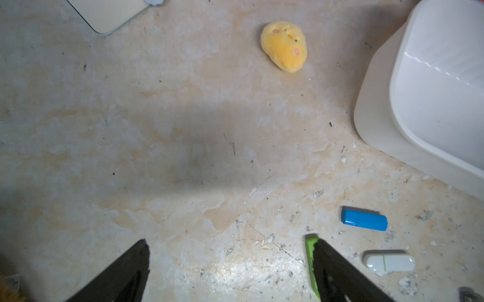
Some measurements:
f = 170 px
Query: How big is the sideways gap from the hand to the blue drive, and which way in inches? A rough figure will do.
Result: right by 6 inches
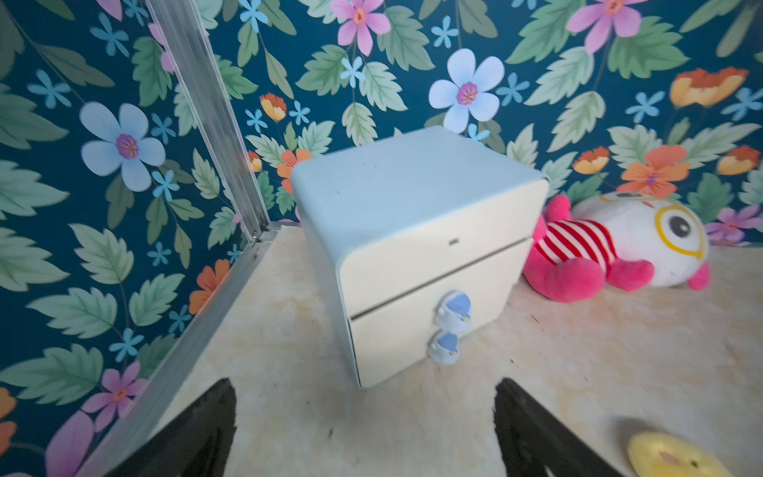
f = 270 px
Query: How big is the sideways gap from the hand to the storage box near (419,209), and which way in inches? A rough figure will do.
Result: right by 1 inch
